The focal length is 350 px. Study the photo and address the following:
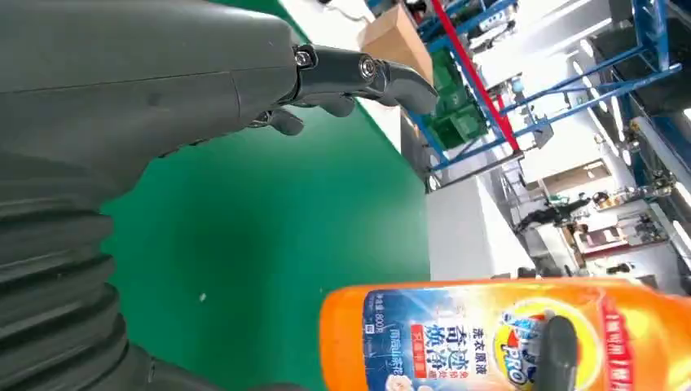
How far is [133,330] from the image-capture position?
0.970 ft

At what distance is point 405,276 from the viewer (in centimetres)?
75.0
